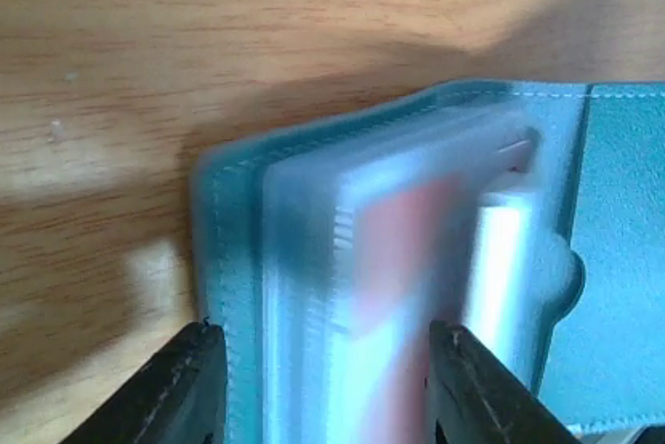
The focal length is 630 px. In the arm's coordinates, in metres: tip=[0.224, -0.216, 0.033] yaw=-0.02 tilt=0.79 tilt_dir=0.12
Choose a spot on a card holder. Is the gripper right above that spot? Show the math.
Card holder: pixel (656, 172)
Spot straight below the gripper: (311, 348)
Gap right in the image ≈ 0.086 m
Gap up in the image ≈ 0.011 m
Image right, in the arm's axes = (cos(yaw), sin(yaw)) = (cos(-0.02), sin(-0.02)) = (1.000, -0.020)
Image up, in the arm's axes = (-sin(yaw), cos(yaw)) = (0.020, 1.000)
Move = gap right × image right + gap up × image up = 0.086 × (1.000, -0.020) + 0.011 × (0.020, 1.000) = (0.086, 0.009) m
Goal = tip + move = (0.224, -0.216) + (0.086, 0.009) = (0.310, -0.207) m
Distance to move = √(0.086² + 0.009²) = 0.086 m
Lined up (within 0.02 m)? 0.086 ≥ 0.02, so no
